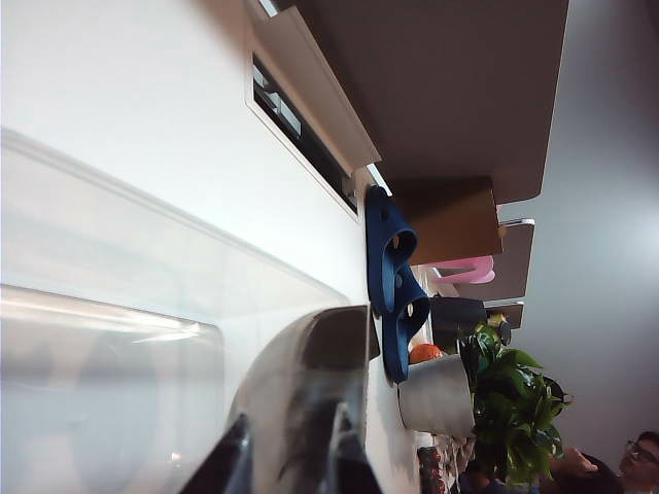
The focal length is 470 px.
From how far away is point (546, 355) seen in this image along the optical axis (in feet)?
9.018

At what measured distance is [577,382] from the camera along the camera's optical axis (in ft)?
8.792

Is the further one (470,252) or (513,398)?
(470,252)

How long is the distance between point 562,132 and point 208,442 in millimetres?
3083

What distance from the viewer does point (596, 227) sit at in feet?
9.042

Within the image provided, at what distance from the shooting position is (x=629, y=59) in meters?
2.841

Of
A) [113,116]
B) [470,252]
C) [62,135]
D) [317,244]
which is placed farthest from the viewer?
[470,252]

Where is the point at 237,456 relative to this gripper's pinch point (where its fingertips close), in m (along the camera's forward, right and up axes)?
(-0.010, -0.009, 0.000)

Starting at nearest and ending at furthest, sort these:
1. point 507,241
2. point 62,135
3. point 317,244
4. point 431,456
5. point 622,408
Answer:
1. point 62,135
2. point 317,244
3. point 431,456
4. point 507,241
5. point 622,408

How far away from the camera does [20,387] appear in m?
0.206

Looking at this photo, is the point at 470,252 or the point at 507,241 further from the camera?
the point at 507,241

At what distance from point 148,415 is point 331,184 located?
1.517 feet

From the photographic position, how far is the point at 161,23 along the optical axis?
347 mm

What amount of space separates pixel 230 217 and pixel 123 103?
5.17 inches

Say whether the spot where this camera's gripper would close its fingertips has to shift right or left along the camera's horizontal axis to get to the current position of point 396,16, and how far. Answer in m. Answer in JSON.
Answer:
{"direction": "right", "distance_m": 0.077}

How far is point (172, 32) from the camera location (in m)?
0.359

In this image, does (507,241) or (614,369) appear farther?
(614,369)

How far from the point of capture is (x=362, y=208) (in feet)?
2.745

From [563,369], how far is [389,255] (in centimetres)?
234.9

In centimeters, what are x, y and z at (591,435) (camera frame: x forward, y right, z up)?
(262.2, 141.3, -104.8)

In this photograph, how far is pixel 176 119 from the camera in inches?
13.74

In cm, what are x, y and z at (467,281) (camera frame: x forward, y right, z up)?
(115.6, 32.0, -8.2)

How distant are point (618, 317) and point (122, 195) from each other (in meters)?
2.953

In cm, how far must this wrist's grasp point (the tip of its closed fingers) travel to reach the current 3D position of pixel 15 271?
18.7

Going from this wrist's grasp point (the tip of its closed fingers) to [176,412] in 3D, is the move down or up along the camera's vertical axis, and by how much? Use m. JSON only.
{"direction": "down", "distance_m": 0.067}

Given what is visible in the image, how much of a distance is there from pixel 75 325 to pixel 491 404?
648mm

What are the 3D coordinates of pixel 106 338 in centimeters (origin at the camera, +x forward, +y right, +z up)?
(25.7, -12.7, -4.9)
